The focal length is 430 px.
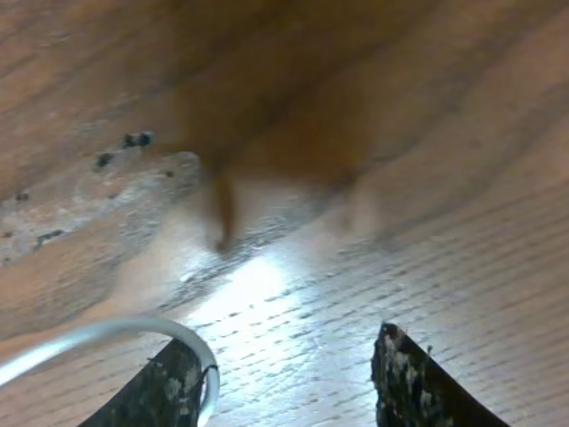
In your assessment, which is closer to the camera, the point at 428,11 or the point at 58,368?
the point at 428,11

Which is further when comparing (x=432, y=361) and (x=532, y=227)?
(x=532, y=227)

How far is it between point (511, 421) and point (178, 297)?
11.5cm

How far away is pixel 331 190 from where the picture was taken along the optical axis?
112mm

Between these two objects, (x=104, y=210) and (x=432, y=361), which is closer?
(x=432, y=361)

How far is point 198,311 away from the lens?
0.413 ft

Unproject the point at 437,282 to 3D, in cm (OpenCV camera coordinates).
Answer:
(4.4, 2.0, 12.2)

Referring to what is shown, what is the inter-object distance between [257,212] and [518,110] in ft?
0.229

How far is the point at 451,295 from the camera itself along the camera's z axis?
12.3cm

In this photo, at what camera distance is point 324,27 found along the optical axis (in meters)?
0.099

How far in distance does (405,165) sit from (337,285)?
0.126 feet

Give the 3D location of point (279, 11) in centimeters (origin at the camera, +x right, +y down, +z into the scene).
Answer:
(-0.1, -4.6, 9.8)

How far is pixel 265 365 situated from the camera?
132 mm

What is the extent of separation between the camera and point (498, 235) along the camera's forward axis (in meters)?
0.116

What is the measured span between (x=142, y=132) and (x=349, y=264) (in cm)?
6.5

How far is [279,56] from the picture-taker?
3.97 inches

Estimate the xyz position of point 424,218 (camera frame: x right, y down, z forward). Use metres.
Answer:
(0.038, 0.001, 0.115)

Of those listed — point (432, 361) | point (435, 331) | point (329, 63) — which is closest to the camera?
point (432, 361)

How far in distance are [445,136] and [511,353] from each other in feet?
0.237

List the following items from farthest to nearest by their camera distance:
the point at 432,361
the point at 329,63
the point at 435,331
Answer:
the point at 435,331
the point at 329,63
the point at 432,361

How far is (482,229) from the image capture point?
0.116 meters

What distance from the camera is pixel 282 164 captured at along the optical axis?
4.33 inches

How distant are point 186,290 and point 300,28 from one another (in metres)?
0.077
